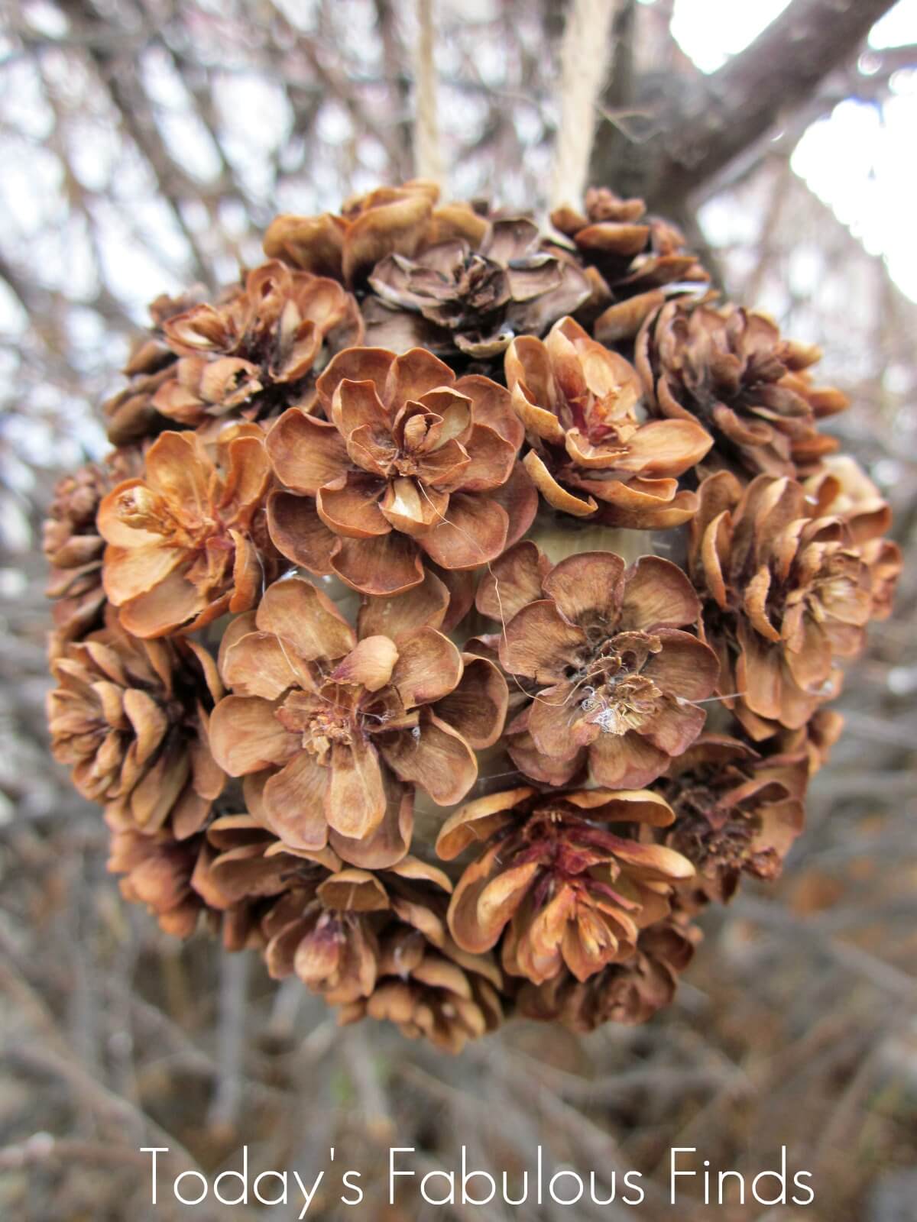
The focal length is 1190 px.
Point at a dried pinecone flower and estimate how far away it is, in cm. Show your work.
Location: (348, 722)
Edges: (223, 676), (477, 769)
Apparent size = sqrt((477 - 223)**2 + (769 - 676)**2) = 270 px
Actual size ~ 2.5 cm
Distance = focal length * actual size / apparent size = 1190 * 2.5 / 270 = 11.0 cm
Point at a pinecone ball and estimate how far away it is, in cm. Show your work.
Location: (460, 608)
Edges: (270, 974), (668, 229)
Apparent size = sqrt((668 - 270)**2 + (974 - 229)**2) = 845 px
Actual size ~ 8.4 cm
Distance = focal length * actual size / apparent size = 1190 * 8.4 / 845 = 11.8 cm
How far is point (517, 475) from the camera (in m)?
0.114
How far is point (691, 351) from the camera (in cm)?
12.7
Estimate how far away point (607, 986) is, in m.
0.132
